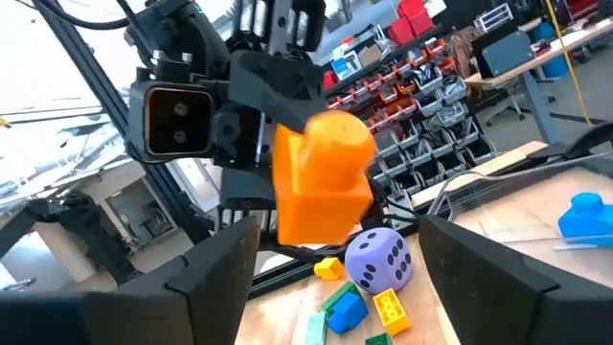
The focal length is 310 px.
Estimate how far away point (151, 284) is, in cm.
5.9
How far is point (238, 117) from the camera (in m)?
0.208
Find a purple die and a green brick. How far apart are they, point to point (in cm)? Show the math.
Purple die: at (377, 257), depth ≈ 46.7 cm
Green brick: at (348, 287), depth ≈ 50.0 cm
Gap across the image ≈ 7.1 cm
Depth gap = 50.0 − 46.7 = 3.3 cm
Total distance = √(gap across the image² + depth gap²) = √(7.1² + 3.3²) = 7.8 cm
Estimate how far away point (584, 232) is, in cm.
35.9
